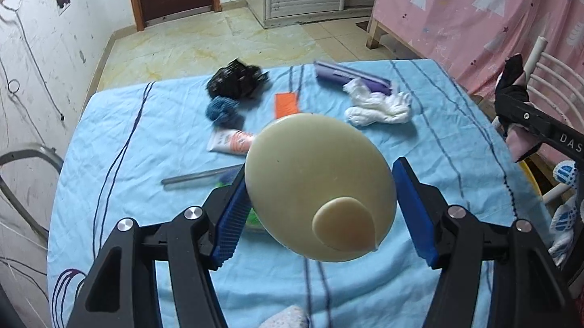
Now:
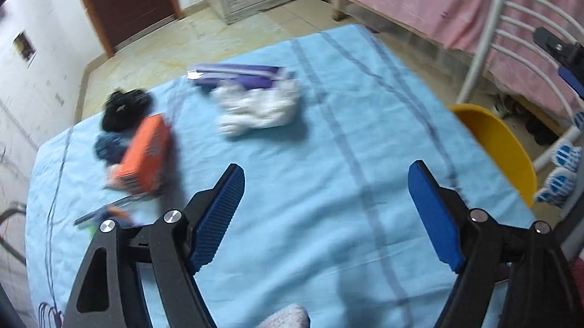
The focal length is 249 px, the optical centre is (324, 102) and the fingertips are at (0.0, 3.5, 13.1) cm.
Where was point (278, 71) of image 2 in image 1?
[390, 83]
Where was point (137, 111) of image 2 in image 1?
[251, 86]
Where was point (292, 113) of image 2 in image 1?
[408, 116]
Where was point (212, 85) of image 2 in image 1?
[336, 81]
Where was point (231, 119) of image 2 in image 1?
[363, 111]
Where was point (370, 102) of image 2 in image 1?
[452, 119]
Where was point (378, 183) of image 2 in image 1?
[464, 173]
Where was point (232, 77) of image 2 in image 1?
[358, 78]
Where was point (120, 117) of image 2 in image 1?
[241, 87]
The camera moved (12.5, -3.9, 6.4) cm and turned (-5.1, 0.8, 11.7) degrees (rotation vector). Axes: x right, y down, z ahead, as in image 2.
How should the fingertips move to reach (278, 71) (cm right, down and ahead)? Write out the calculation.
Match in image 1: (390, 83)
Lens distortion: small
Without the rotation = (390, 83) rotated by (5.1, -0.8, -11.7) degrees = (380, 48)
Parallax in x = 380 - 278 = 102 px
Pixels from centre = 380 - 324 = 56 px
Depth = (focal length * move right - pixels from centre * move ahead) / parallax = (249 * 12.5 - 56 * 6.4) / 102 = (3112.5 - 358.4) / 102 = 2754.1 / 102 = 27.0 cm
Right of the camera = (x - centre x) * depth / focal length = (278 - 324) * 27.0 / 249 = -5.0 cm
Down from the camera = (y - centre y) * depth / focal length = (71 - 102) * 27.0 / 249 = -3.4 cm
Offset = (right, down, depth) - fingertips = (-5.0, -3.4, 27.0) - (0.0, 3.5, 13.1) = (-5.0, -6.9, 13.9) cm
Between the fingers? no
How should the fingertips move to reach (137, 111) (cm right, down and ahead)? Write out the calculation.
Match in image 1: (251, 86)
Lens distortion: too large to triangulate
Depth ≈ 22.9 cm
Right of the camera ≈ -21.8 cm
Down from the camera ≈ 1.0 cm
Offset = (right, down, depth) - fingertips = (-21.8, 1.0, 22.9) - (0.0, 3.5, 13.1) = (-21.8, -2.5, 9.8) cm
Between the fingers? no
